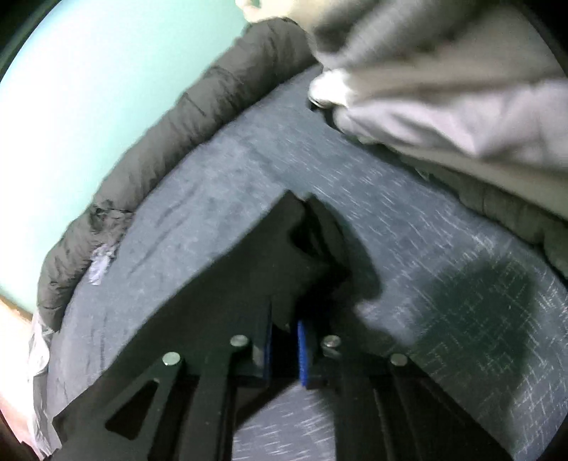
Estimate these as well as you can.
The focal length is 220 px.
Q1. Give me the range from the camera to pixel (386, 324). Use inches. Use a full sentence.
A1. Pixel (386, 324) appears at a camera distance of 4.4 in.

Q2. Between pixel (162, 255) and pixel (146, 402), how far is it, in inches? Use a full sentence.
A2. The Euclidean distance from pixel (146, 402) to pixel (162, 255) measures 12.4 in.

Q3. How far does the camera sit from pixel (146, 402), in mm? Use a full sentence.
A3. From the viewpoint of this photo, pixel (146, 402) is 47 mm away.

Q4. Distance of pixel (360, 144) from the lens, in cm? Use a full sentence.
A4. Pixel (360, 144) is at a depth of 21.6 cm.

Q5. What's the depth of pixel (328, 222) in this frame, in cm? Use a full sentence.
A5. Looking through the camera, pixel (328, 222) is about 15.3 cm away.

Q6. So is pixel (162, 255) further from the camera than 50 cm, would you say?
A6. no

